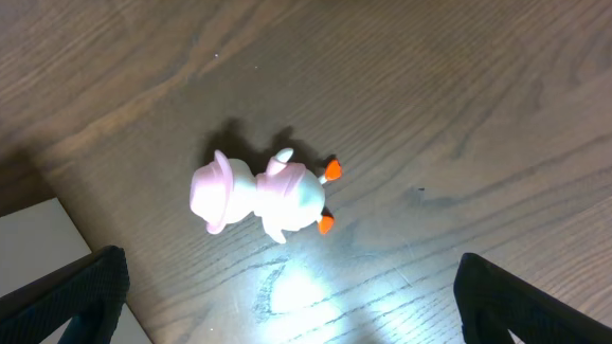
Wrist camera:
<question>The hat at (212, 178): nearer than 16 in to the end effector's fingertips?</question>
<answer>Yep</answer>
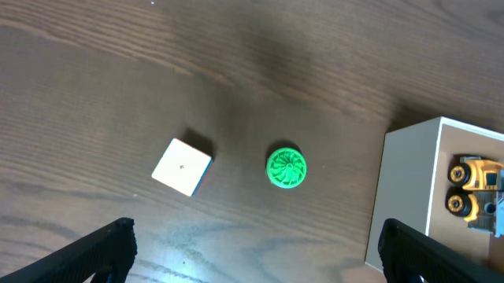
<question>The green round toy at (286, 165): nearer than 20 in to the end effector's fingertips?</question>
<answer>Yep</answer>
